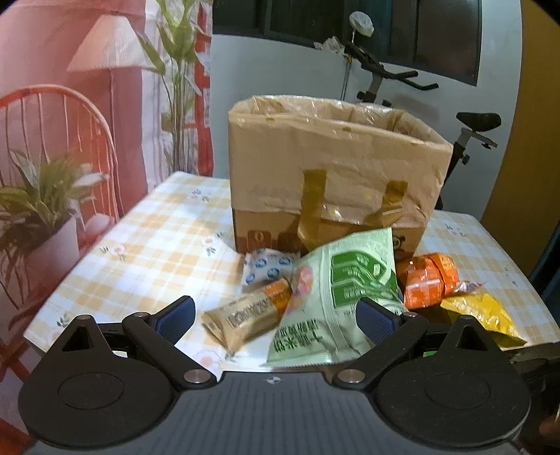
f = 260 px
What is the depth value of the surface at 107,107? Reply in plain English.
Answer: Approximately 39.7 centimeters.
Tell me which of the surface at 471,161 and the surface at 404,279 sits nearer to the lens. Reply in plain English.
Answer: The surface at 404,279 is closer to the camera.
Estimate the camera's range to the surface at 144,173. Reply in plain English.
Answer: That's 59.8 centimeters.
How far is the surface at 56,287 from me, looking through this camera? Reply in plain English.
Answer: 33.6 centimeters.
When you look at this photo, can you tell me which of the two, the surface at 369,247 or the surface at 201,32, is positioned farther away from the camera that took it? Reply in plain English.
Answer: The more distant is the surface at 201,32.
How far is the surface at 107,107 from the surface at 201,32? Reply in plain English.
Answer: Around 46.9 centimeters, point to point.
